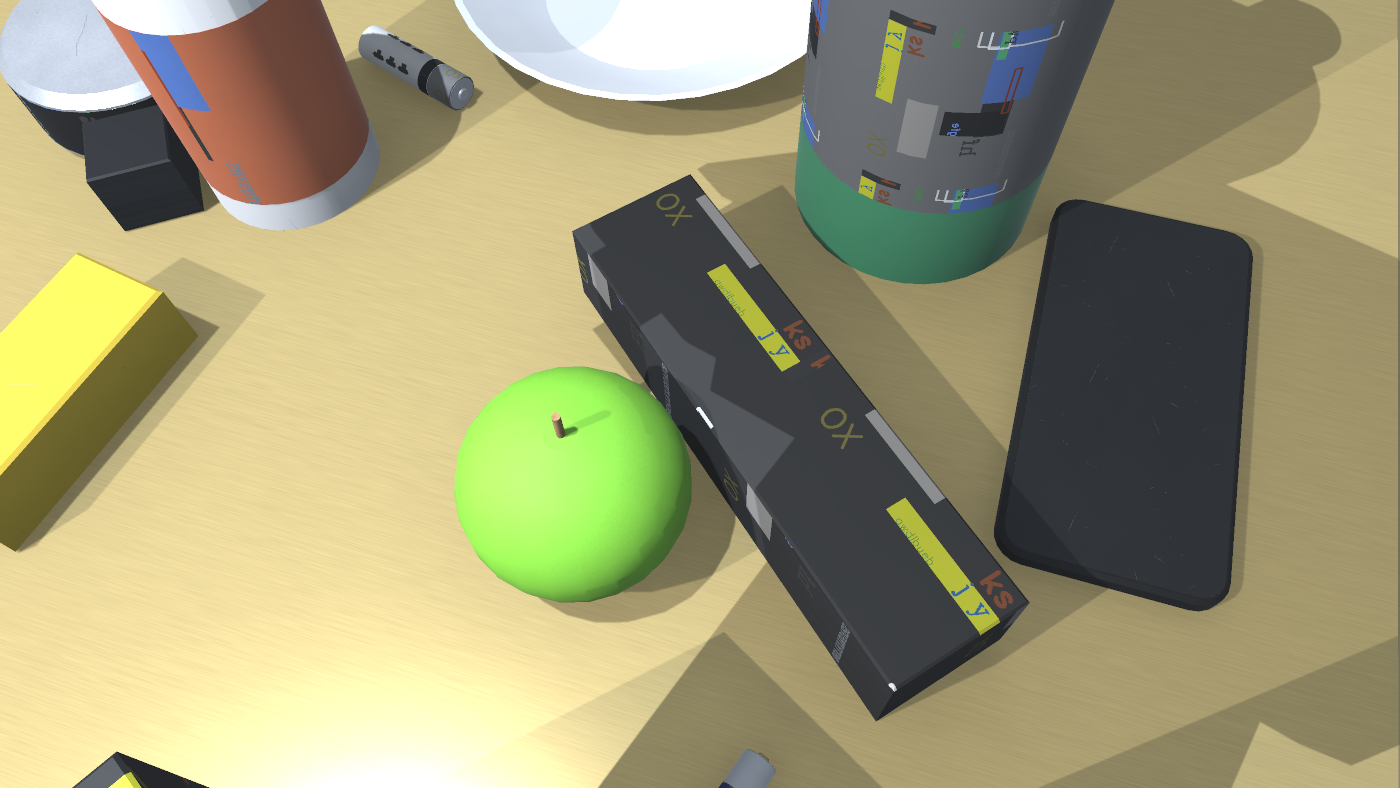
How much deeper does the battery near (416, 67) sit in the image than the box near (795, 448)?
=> 11.0 centimeters
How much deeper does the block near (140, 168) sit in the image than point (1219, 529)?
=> 5.0 centimeters
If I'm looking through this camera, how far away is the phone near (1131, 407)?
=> 34.7 centimeters
